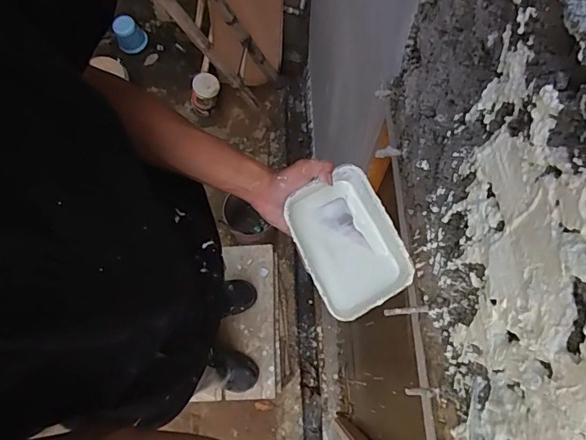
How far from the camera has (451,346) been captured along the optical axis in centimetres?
61.8

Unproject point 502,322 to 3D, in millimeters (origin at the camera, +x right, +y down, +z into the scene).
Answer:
(223, 110, 485)

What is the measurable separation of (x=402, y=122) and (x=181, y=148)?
0.406 m

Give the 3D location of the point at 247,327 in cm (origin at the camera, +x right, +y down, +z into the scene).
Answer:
(-15.6, 36.6, 154.9)

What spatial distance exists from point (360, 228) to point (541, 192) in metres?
0.248

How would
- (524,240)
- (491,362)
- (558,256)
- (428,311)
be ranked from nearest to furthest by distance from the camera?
1. (558,256)
2. (524,240)
3. (491,362)
4. (428,311)

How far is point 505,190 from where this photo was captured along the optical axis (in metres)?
0.469

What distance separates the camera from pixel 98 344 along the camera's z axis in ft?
1.135

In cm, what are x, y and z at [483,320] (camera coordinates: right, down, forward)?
(22.0, 11.6, 52.6)

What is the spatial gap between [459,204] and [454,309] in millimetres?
148

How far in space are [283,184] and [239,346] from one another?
1065 millimetres

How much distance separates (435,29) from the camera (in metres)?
0.634

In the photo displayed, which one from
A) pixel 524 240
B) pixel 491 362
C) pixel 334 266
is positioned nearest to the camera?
pixel 524 240

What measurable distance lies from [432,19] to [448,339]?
45.0 centimetres

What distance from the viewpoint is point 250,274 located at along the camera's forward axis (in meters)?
1.604

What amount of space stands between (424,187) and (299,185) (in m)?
0.236

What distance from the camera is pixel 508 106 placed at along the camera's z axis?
0.460 m

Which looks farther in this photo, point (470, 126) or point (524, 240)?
point (470, 126)

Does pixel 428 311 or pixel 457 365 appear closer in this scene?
pixel 457 365

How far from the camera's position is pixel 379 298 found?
1.882ft

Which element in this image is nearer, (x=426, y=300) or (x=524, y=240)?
(x=524, y=240)

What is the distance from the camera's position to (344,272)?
590 millimetres

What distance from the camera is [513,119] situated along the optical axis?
452mm
